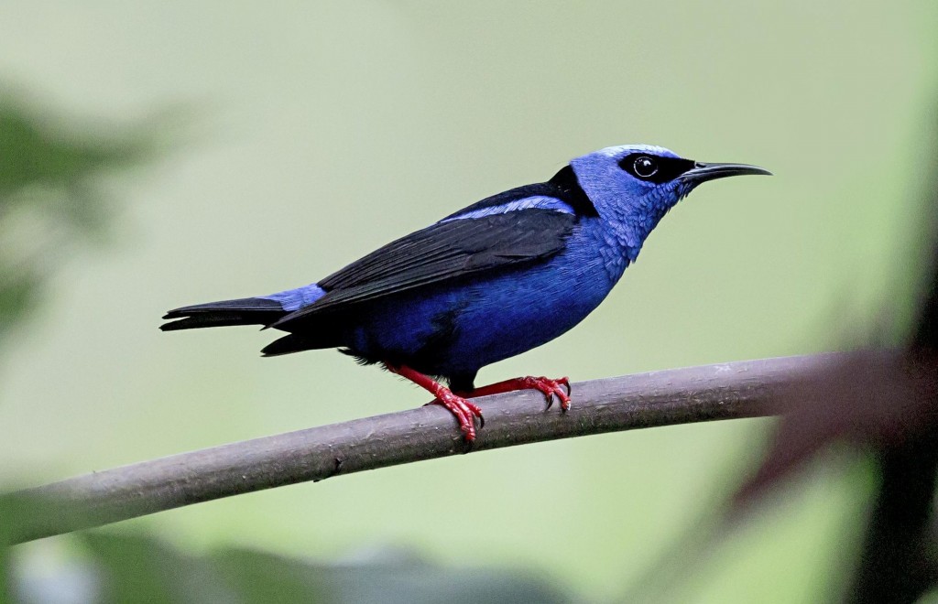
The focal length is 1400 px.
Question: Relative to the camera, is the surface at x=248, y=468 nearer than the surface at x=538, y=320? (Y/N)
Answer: Y

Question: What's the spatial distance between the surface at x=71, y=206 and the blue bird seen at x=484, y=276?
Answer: Somewhere around 150 mm.

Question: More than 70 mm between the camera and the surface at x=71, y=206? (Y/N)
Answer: Y

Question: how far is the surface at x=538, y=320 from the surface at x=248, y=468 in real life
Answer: About 98 mm apart.

